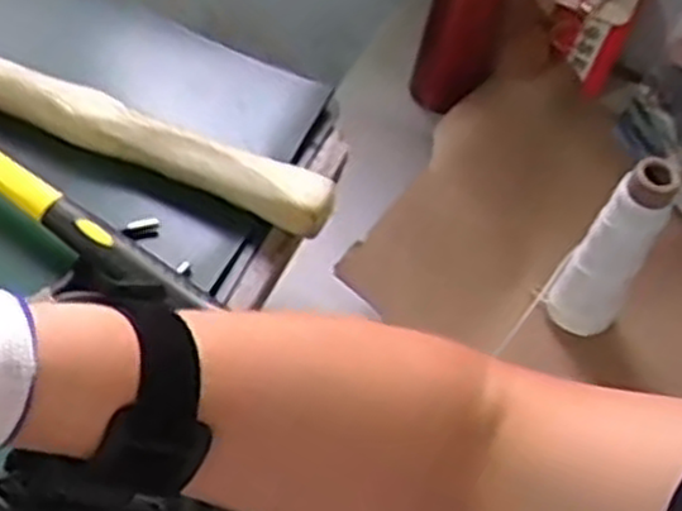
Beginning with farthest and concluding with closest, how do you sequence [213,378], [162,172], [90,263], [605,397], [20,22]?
[20,22]
[162,172]
[90,263]
[605,397]
[213,378]

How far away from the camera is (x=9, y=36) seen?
75.5 cm

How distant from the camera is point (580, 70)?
1.041 m

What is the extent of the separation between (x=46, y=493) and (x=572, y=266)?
54.6 centimetres

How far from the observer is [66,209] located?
541 millimetres

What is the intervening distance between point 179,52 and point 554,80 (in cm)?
41.3

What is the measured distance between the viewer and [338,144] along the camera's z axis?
2.173 feet

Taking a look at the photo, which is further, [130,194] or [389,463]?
[130,194]

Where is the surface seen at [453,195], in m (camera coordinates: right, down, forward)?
(0.100, -0.053, 0.841)

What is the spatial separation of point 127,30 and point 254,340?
0.455 metres

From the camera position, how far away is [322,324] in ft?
1.084

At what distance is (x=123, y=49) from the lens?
2.371ft

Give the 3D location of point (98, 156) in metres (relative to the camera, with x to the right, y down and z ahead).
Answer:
(-0.159, -0.065, 0.610)

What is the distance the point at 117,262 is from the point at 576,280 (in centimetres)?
39.8

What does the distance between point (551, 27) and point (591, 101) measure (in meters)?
0.093

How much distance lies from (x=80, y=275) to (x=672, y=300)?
50.2 centimetres

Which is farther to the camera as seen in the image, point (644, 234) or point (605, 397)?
point (644, 234)

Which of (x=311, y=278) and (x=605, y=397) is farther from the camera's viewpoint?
(x=311, y=278)

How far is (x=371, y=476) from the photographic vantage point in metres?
0.331

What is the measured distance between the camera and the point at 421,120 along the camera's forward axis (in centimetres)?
94.2

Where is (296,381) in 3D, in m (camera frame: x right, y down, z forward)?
(-0.015, 0.043, 0.323)

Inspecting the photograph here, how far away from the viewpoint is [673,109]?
902mm

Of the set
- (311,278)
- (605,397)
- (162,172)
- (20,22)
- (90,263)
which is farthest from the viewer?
(311,278)
